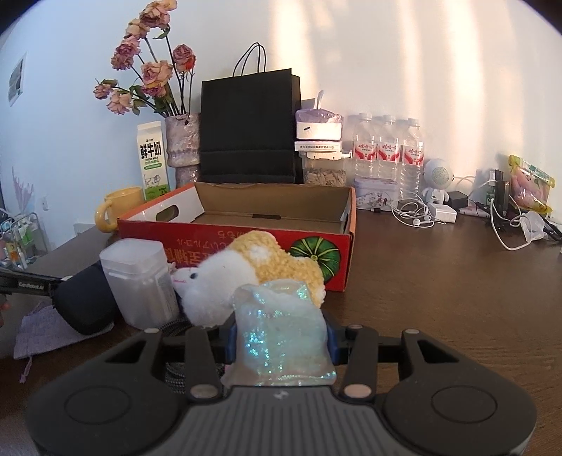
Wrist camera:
**Along the optical axis, what's the offset from pixel (x=196, y=374) to the frosted plastic jar at (x=140, y=280)?
A: 0.091 m
B: 0.061 m
C: 0.201 m
D: 0.135 m**
D

**The shimmering translucent bag at (x=281, y=333) is less than 0.07 m from camera, true?
A: Yes
B: No**
B

**Which of pixel (x=273, y=35) and pixel (x=72, y=208) is at the front, depth-wise?
A: pixel (x=273, y=35)
B: pixel (x=72, y=208)**
A

**Find the distance between pixel (x=221, y=61) and the camera.
A: 1.417 m
B: 0.932 m
C: 0.612 m
D: 0.402 m**
C

**Distance of pixel (x=372, y=337) from the lens?
A: 0.156 m
B: 0.086 m
C: 0.282 m
D: 0.048 m**
B

